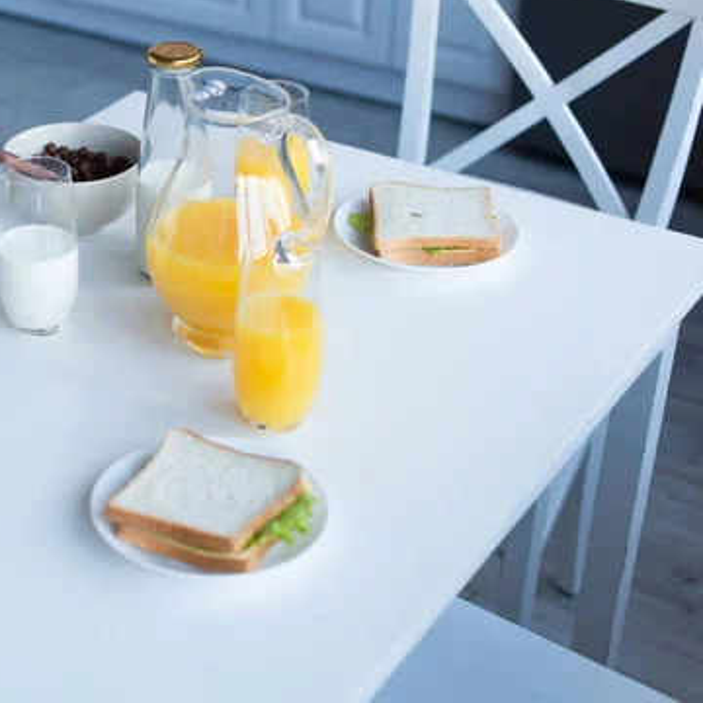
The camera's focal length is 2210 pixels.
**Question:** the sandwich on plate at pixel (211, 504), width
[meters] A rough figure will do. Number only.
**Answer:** 0.1

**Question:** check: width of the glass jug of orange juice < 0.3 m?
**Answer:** Yep

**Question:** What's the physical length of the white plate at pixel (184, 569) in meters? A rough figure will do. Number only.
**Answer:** 0.2

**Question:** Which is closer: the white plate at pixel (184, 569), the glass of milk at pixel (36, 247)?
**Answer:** white plate

